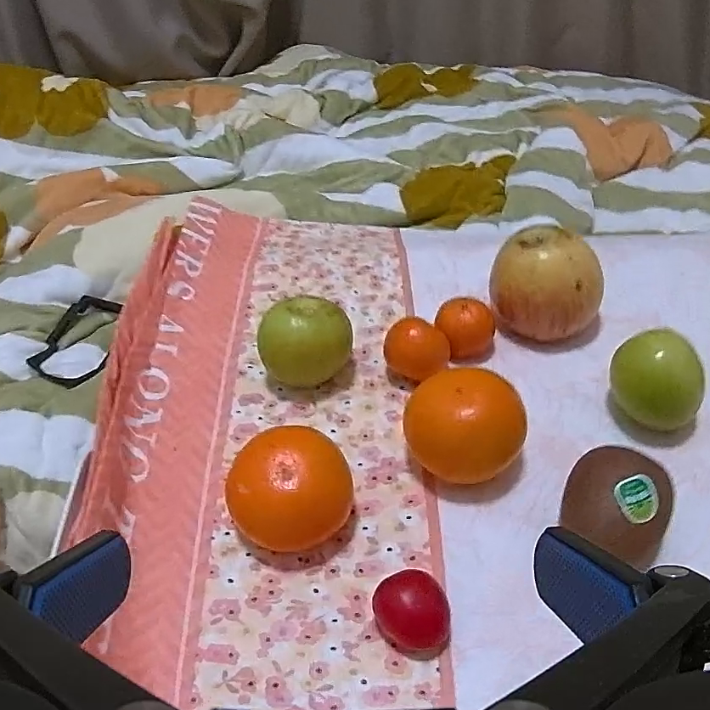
[request] Which is horizontally closer to the left edge of the image, the red tomato at column 409, row 602 or the green sticker at column 636, row 495?
[reply] the red tomato
[request] In a photo editor, should I drag the red tomato at column 409, row 602 left or right to bring it horizontally closer to the green sticker at column 636, row 495?
[reply] right
